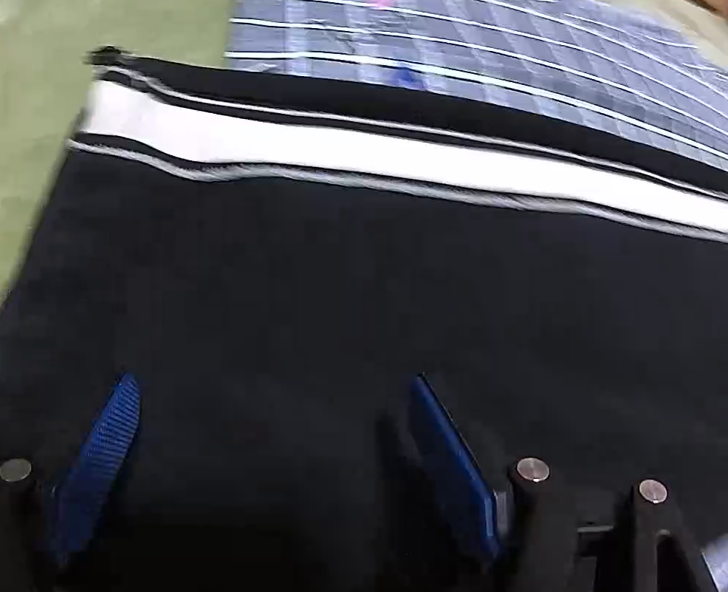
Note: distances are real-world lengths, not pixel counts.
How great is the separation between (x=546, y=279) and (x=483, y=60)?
0.588ft

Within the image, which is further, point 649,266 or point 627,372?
point 649,266

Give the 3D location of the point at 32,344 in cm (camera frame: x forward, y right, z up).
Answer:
(11.7, -10.4, -1.8)

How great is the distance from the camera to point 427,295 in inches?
6.42

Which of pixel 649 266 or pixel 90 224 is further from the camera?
pixel 649 266

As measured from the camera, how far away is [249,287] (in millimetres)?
148

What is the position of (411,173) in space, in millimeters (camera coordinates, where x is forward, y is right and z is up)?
(193, 22, 53)

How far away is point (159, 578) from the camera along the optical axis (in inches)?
3.90

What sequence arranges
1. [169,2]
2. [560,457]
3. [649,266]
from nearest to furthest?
[560,457], [649,266], [169,2]

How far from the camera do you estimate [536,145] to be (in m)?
0.225

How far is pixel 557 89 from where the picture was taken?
0.283m

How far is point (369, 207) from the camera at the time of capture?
0.177m

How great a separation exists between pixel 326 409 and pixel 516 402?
6.8 centimetres

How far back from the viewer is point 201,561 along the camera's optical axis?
10.5 centimetres

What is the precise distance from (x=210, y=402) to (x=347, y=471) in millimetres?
45

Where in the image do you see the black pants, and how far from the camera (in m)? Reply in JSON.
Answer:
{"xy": [354, 279], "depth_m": 0.159}

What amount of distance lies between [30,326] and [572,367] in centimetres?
19.6

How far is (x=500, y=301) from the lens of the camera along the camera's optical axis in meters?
0.169
